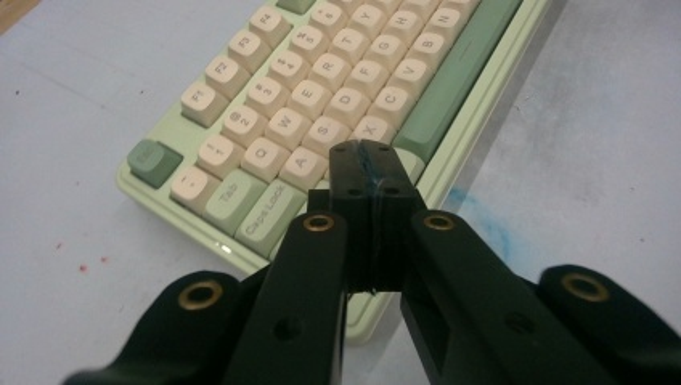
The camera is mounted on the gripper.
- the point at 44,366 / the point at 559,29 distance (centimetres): 32.1
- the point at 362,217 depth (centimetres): 8.5
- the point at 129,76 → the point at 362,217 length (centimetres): 23.7
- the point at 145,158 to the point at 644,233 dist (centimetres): 22.1
